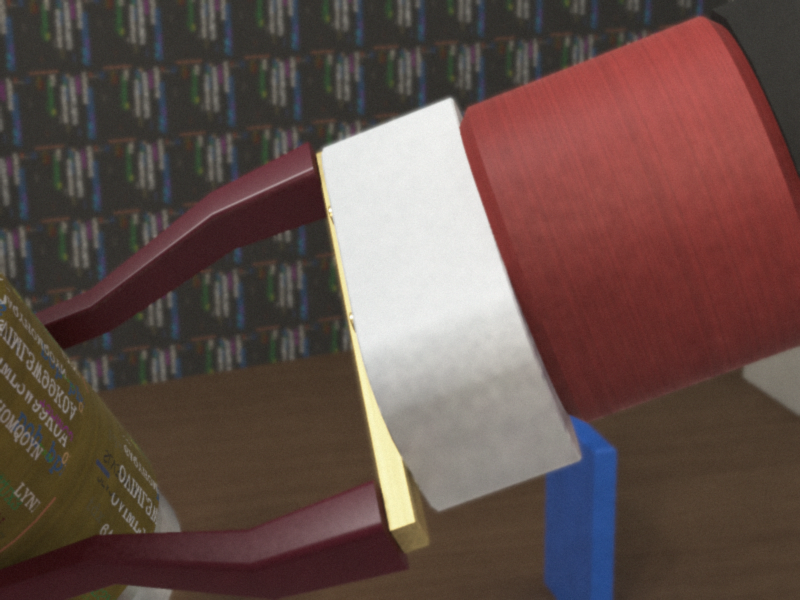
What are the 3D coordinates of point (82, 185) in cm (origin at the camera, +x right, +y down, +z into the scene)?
(-71.4, -25.8, 339.5)

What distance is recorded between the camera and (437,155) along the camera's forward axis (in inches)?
12.65

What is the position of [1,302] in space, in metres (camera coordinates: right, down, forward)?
(-0.082, 0.001, 0.309)

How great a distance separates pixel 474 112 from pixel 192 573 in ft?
0.358

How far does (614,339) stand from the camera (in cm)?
29.3

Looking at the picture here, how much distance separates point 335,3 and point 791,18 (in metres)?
3.328

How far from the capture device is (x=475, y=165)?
29.9 centimetres

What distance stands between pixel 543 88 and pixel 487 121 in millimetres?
14

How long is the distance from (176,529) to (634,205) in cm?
14.9

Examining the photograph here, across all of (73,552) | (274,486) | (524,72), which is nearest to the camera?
(73,552)

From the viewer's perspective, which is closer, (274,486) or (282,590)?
(282,590)

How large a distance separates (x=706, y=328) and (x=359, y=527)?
78 millimetres

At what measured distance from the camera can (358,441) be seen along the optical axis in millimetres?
3216

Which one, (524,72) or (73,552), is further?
(524,72)

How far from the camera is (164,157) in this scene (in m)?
3.463

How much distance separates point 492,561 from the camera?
2.667m

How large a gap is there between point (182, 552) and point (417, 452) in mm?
51

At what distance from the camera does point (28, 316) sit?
1.048ft

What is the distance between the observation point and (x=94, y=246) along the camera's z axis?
3.443 m

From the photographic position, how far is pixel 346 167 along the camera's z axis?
0.329 metres

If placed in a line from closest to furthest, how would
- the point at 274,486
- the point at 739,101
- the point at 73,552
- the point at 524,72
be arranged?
the point at 739,101
the point at 73,552
the point at 274,486
the point at 524,72

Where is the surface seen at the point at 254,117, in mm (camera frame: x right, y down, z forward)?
(-341, -427, 3534)

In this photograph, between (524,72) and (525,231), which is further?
(524,72)
